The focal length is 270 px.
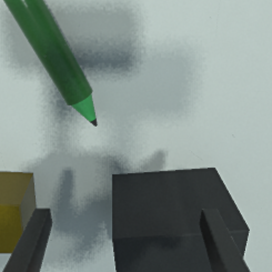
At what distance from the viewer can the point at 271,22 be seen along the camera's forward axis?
0.14 meters

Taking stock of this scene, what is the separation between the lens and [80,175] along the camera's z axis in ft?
0.60

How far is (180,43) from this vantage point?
14.3cm

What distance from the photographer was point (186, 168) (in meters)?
0.19
